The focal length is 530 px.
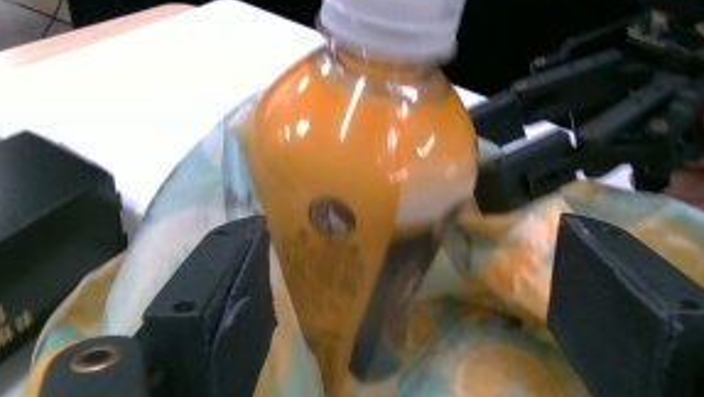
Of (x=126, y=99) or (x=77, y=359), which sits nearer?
(x=77, y=359)

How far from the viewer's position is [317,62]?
0.410ft

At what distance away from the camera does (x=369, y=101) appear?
0.120m

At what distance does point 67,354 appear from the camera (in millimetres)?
65

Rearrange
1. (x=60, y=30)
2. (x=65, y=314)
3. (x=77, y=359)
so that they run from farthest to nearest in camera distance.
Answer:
(x=60, y=30) → (x=65, y=314) → (x=77, y=359)

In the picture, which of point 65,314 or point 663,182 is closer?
point 65,314

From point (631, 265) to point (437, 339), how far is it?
0.166 meters

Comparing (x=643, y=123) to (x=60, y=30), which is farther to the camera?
(x=60, y=30)

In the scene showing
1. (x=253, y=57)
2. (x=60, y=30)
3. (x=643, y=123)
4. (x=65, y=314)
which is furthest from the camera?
(x=60, y=30)

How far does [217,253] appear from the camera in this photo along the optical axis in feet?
0.279

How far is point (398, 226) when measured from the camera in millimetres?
123

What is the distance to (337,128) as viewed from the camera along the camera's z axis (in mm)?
119

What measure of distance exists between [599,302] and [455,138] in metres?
0.057

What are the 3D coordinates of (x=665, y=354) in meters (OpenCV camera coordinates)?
(0.041, 0.021, 0.068)

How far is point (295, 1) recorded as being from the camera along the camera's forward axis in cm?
133.4

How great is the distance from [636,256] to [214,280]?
65 mm

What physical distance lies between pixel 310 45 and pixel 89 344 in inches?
17.19

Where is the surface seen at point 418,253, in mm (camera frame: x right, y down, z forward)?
(17, 14, 137)

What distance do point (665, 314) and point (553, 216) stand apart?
14.4 cm

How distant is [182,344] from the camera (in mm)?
68

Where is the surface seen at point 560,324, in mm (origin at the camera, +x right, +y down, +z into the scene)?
(38, 23, 95)

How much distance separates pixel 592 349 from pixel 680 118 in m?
0.139

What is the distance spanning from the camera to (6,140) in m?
0.215
